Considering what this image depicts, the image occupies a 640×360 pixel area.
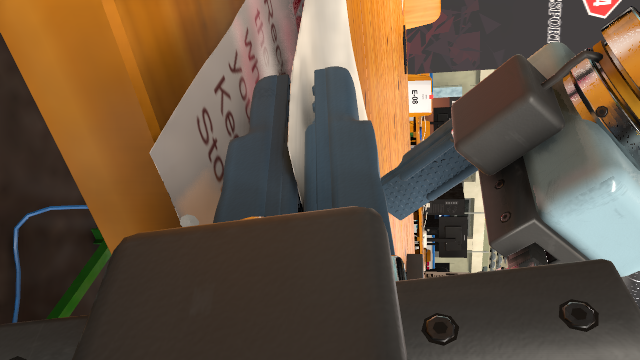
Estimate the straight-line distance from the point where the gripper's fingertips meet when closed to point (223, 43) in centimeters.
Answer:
3.2

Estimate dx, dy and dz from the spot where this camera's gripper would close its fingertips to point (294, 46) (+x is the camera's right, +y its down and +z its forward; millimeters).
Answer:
(-8, -39, 75)

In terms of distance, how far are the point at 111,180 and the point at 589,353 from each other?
106mm

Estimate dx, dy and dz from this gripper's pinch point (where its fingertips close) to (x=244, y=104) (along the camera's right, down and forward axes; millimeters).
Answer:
(-21, -3, 9)

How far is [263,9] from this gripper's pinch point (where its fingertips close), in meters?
0.06

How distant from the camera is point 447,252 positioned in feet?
22.43

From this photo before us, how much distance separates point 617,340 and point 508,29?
3.10 m

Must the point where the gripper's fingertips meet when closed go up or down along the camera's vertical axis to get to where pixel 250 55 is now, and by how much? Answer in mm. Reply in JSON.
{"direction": "up", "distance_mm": 21}

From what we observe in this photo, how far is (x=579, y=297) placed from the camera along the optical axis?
0.07 metres

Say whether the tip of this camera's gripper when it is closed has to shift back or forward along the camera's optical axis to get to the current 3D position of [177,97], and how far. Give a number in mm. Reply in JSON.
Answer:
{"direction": "back", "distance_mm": 34}

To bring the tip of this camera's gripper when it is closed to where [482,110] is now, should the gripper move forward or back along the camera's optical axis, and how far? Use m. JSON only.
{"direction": "forward", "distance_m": 0.039}

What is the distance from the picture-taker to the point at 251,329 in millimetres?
46

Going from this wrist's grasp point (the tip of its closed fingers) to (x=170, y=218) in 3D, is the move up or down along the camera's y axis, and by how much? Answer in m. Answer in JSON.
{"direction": "down", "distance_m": 0.031}

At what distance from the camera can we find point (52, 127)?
0.384 ft

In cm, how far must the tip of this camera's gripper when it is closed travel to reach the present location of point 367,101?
38.0

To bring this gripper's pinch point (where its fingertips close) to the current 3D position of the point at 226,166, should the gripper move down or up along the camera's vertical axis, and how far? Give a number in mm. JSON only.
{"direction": "down", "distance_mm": 18}

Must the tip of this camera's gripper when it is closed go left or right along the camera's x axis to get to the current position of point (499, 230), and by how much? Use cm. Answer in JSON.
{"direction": "right", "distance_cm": 6.8}

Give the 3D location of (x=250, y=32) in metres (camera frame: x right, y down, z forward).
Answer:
(-0.024, -0.050, 0.174)

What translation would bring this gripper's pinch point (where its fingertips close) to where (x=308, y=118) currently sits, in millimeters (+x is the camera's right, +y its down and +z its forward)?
(0, 3, -2)

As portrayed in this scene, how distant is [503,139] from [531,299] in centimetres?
13.2
